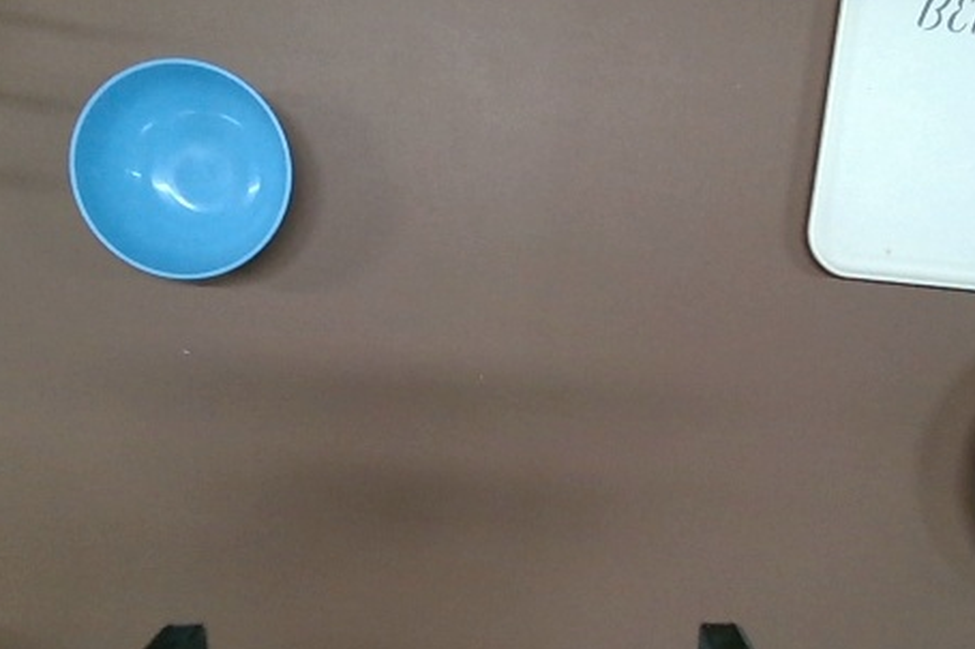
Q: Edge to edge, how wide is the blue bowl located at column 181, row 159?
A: The width of the blue bowl located at column 181, row 159 is 13.3 cm.
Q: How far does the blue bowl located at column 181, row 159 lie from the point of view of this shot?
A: Measured from the camera, the blue bowl located at column 181, row 159 is 54.8 cm away.
